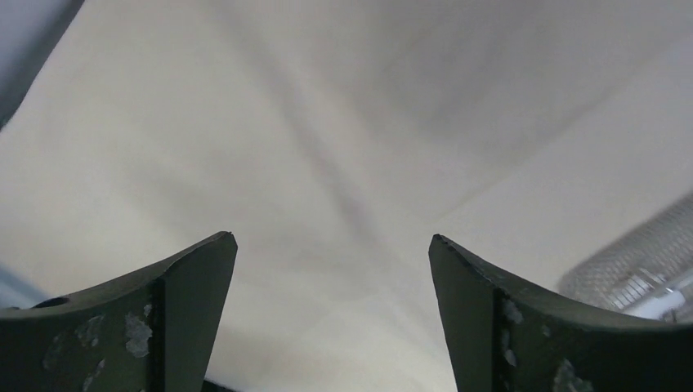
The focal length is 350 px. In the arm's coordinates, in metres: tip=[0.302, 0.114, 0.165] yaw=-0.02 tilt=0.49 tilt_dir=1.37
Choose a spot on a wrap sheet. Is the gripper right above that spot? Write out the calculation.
Wrap sheet: at (337, 128)
Spot straight below the gripper: (321, 145)
Offset right in the image ≈ 0.013 m
Offset up in the image ≈ 0.014 m
Image right, in the arm's axes = (cos(yaw), sin(yaw)) = (cos(-0.02), sin(-0.02)) = (1.000, -0.020)
Image up, in the arm's axes = (-sin(yaw), cos(yaw)) = (0.020, 1.000)
Move = offset right · image right + offset up · image up = 0.013 · (1.000, -0.020) + 0.014 · (0.020, 1.000) = (0.013, 0.014) m
Target = tip + move = (0.302, 0.114) + (0.013, 0.014) = (0.315, 0.128) m
Distance to move = √(0.013² + 0.014²) = 0.019 m
Lined up (within 0.02 m)? 0.019 < 0.02, so yes
